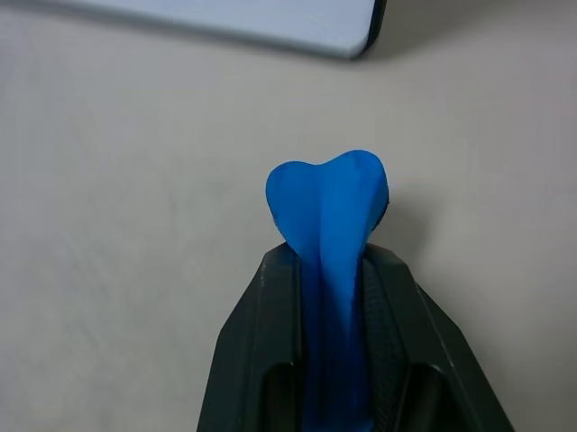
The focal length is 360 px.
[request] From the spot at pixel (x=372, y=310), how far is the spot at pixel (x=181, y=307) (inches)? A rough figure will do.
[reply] It's about 3 in.
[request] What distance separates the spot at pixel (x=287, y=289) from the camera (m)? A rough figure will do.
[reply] Somewhere near 0.07 m.
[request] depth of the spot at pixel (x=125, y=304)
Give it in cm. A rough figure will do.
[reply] Estimated at 12 cm.
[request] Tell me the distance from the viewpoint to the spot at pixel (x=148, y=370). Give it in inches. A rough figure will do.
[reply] Around 4 in.
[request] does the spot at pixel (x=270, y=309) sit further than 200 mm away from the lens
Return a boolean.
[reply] False
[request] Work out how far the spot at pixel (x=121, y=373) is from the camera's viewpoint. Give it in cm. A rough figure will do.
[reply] I'd say 11 cm.
